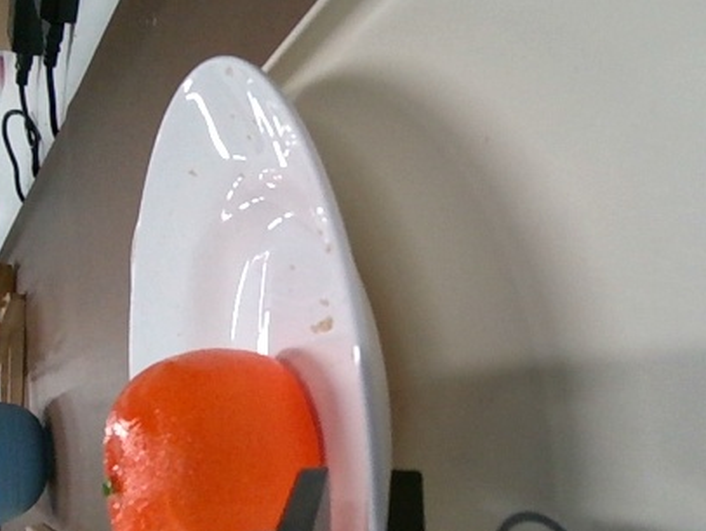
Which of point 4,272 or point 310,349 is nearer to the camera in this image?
point 310,349

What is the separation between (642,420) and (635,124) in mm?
57

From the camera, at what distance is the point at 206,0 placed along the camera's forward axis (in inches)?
12.69

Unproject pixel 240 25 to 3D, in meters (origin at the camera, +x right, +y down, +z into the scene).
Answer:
(-0.047, -0.102, 0.290)

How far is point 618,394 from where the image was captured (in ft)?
0.432

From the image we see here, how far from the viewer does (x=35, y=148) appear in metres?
0.762

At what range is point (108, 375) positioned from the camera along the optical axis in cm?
51.2

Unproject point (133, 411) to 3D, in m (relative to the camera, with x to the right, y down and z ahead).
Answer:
(-0.063, 0.042, 0.198)

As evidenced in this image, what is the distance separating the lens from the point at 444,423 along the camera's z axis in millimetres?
179

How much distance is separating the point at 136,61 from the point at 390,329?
304 mm

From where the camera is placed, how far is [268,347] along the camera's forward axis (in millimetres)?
244

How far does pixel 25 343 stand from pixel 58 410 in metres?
0.216

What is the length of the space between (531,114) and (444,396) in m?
0.076

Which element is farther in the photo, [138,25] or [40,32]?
[40,32]

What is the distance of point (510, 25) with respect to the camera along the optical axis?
15.4 cm

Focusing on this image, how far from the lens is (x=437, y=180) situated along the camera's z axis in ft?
0.585

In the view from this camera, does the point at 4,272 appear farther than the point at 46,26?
Yes

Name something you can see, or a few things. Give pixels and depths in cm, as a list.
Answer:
- orange [209,455]: 18.7 cm
